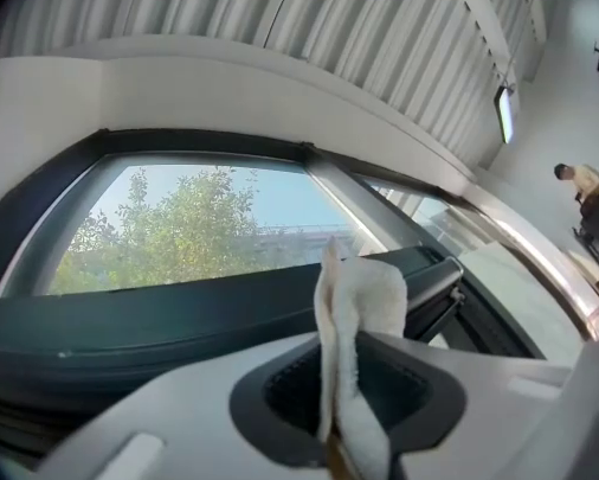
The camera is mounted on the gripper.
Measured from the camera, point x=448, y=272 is 23cm away.
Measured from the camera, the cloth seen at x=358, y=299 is 10cm away.
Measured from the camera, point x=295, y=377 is 7cm away.
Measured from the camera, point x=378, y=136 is 106cm away.
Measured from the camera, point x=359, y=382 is 9cm away.
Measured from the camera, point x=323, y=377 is 9cm away.
